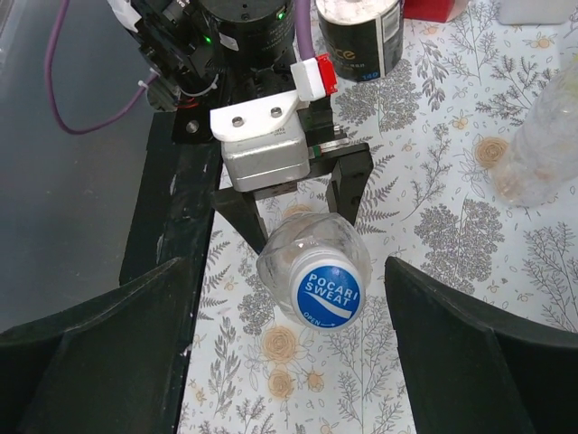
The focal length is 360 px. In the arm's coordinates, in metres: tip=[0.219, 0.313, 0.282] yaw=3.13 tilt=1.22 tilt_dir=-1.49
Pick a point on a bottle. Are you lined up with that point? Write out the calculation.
Bottle: at (313, 262)
Going straight down, the gripper lands at: (287, 268)
Offset right in the picture ≈ 0.013 m
Offset up in the picture ≈ -0.001 m
Picture right, in the arm's axes = (cos(yaw), sin(yaw)) = (cos(3.13), sin(3.13)) = (-1.000, 0.012)
Picture up, in the arm's axes = (-sin(yaw), cos(yaw)) = (-0.012, -1.000)
Move = offset right · picture right + offset up · picture up = 0.013 · (-1.000, 0.012) + (-0.001) · (-0.012, -1.000) = (-0.013, 0.001) m
Goal = tip + move = (0.219, 0.313) + (-0.013, 0.001) = (0.206, 0.314) m
Length of the move = √((-0.013)² + 0.001²) = 0.013 m
Lined up (within 0.02 m)? 0.013 < 0.02, so yes
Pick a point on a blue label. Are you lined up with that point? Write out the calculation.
Blue label: at (328, 293)
Going straight down, the gripper lands at: (287, 268)
Offset right in the picture ≈ 0.018 m
Offset up in the picture ≈ -0.012 m
Picture right, in the arm's axes = (cos(yaw), sin(yaw)) = (cos(3.13), sin(3.13)) = (-1.000, 0.012)
Picture up, in the arm's axes = (-sin(yaw), cos(yaw)) = (-0.012, -1.000)
Move = offset right · picture right + offset up · picture up = 0.018 · (-1.000, 0.012) + (-0.012) · (-0.012, -1.000) = (-0.018, 0.012) m
Goal = tip + move = (0.219, 0.313) + (-0.018, 0.012) = (0.201, 0.325) m
Length of the move = √((-0.018)² + 0.012²) = 0.022 m
Lined up (within 0.02 m)? 0.022 ≥ 0.02, so no
